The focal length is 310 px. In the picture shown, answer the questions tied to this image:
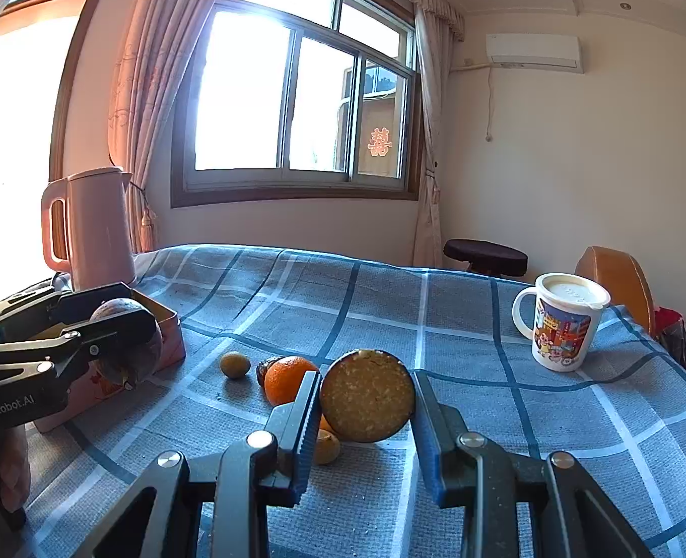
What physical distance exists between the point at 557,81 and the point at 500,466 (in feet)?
8.913

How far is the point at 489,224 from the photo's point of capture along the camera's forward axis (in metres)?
2.285

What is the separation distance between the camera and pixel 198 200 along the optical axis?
3.991 ft

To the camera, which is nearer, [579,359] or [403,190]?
[579,359]

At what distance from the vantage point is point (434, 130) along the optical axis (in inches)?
85.02

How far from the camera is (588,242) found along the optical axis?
1.724 meters

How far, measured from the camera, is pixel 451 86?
2228 mm

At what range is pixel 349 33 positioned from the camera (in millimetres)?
1614

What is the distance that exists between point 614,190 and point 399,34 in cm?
209.4

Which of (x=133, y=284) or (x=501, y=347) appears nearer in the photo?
(x=501, y=347)

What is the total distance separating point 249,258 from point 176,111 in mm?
1000

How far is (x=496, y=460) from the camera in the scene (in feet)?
0.201

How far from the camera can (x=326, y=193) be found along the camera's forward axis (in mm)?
1742

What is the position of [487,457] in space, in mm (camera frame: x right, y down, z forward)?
(36, 45, 63)

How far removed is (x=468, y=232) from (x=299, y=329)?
2.371 meters

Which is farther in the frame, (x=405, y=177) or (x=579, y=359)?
(x=405, y=177)

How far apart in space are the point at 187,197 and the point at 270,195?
1.426 ft

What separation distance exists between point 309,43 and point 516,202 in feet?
6.105

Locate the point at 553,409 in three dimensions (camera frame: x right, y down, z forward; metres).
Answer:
(0.205, 0.124, 0.230)

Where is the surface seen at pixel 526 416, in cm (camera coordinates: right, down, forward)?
(16.7, 12.4, 22.6)

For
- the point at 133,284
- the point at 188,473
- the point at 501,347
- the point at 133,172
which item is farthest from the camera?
the point at 133,172

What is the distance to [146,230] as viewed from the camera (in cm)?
98.0

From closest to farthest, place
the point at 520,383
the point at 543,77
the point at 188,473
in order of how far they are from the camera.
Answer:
the point at 188,473 < the point at 520,383 < the point at 543,77
